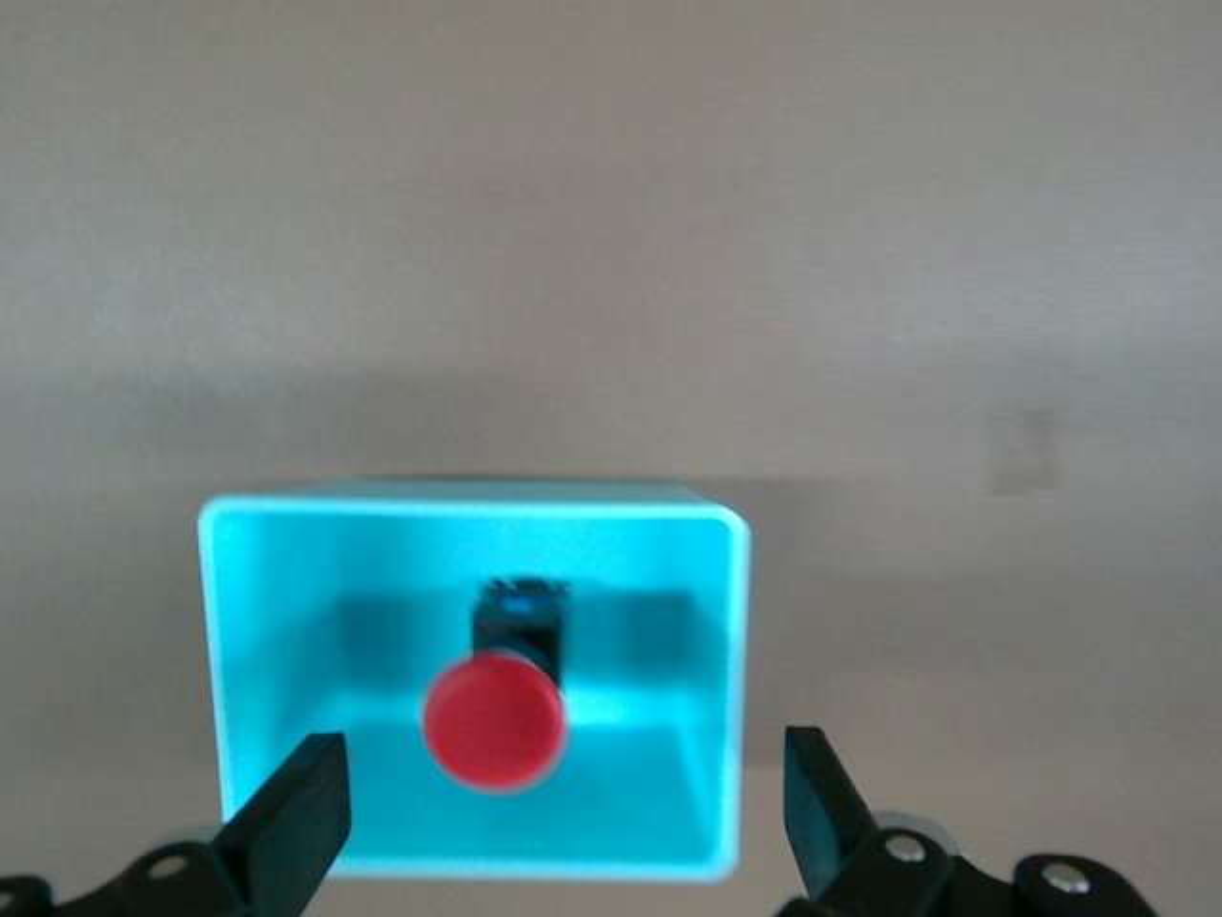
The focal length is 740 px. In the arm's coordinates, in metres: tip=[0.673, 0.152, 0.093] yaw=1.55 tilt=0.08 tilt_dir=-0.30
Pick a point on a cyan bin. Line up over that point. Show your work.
Cyan bin: pixel (249, 631)
Spot straight below the gripper: (594, 592)
Offset right in the picture: about -0.096 m
Offset up in the picture: about 0.009 m, ignoring height (the point only appears below the landing spot because of the viewpoint)
Picture right, in the arm's axes = (cos(yaw), sin(yaw)) = (cos(1.55), sin(1.55)) = (0.021, 1.000)
Picture up, in the arm's axes = (-sin(yaw), cos(yaw)) = (-1.000, 0.021)
Move = offset right * picture right + offset up * picture up = -0.096 * (0.021, 1.000) + 0.009 * (-1.000, 0.021) = (-0.011, -0.096) m
Goal = tip + move = (0.673, 0.152) + (-0.011, -0.096) = (0.662, 0.056) m
Distance to move = sqrt((-0.011)^2 + (-0.096)^2) = 0.097 m
Lined up to begin with (within 0.02 m)? 0.097 >= 0.02, so no
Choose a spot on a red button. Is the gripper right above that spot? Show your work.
Red button: pixel (495, 719)
Spot straight below the gripper: (594, 592)
Offset right in the picture: about -0.022 m
Offset up in the picture: about -0.006 m
Picture right, in the arm's axes = (cos(yaw), sin(yaw)) = (cos(1.55), sin(1.55)) = (0.021, 1.000)
Picture up, in the arm's axes = (-sin(yaw), cos(yaw)) = (-1.000, 0.021)
Move = offset right * picture right + offset up * picture up = -0.022 * (0.021, 1.000) + (-0.006) * (-1.000, 0.021) = (0.006, -0.022) m
Goal = tip + move = (0.673, 0.152) + (0.006, -0.022) = (0.679, 0.130) m
Distance to move = sqrt(0.006^2 + (-0.022)^2) = 0.023 m
Lined up (within 0.02 m)? 0.023 >= 0.02, so no
